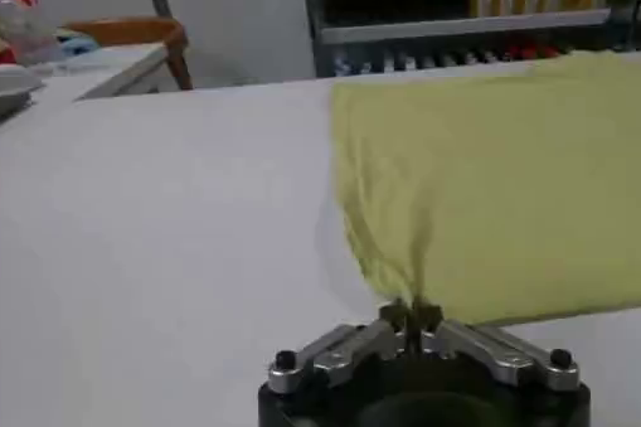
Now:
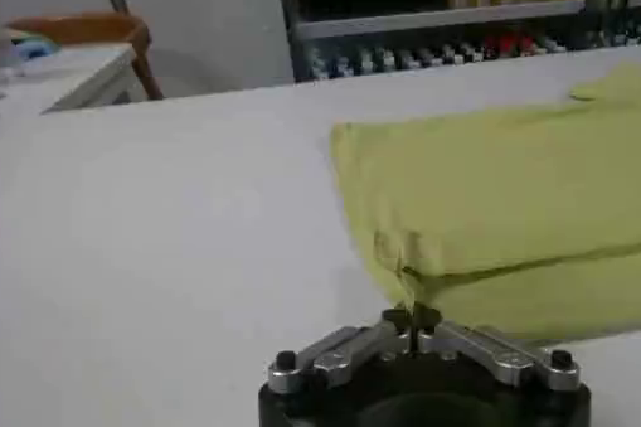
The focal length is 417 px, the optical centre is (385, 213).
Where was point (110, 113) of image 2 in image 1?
[135, 102]
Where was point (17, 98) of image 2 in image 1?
[54, 88]
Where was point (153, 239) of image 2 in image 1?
[148, 208]
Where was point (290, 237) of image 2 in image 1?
[268, 211]
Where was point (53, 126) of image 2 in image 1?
[82, 112]
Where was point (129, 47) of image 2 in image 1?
[163, 46]
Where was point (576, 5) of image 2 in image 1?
[601, 16]
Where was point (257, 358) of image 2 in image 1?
[216, 307]
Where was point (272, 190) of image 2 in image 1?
[261, 171]
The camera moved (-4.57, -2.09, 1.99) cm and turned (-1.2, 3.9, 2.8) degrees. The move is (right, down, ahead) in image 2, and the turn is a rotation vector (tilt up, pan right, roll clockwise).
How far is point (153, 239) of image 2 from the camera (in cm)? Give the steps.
Same point in image 1: (148, 208)
Lens distortion: small
Corrected for the turn = (148, 208) rotated by (1.2, -3.9, -2.8) degrees = (109, 212)
Parallax in x = 109 - 153 = -44 px
Pixels from centre = 109 - 385 = -276 px
Depth = (focal length · move right - pixels from centre · move ahead) / parallax = (417 · (-4.57) - (-276) · 1.99) / (-44) = (-1905.69 - (-549.24)) / (-44) = -1356.45 / (-44) = 30.8 cm
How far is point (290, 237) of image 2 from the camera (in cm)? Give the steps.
Same point in image 1: (268, 211)
Lens distortion: small
Corrected for the turn = (268, 211) rotated by (1.2, -3.9, -2.8) degrees = (237, 209)
Parallax in x = 237 - 290 = -53 px
Pixels from centre = 237 - 385 = -148 px
Depth = (focal length · move right - pixels from centre · move ahead) / parallax = (417 · (-4.57) - (-148) · 1.99) / (-53) = (-1905.69 - (-294.52)) / (-53) = -1611.17 / (-53) = 30.4 cm
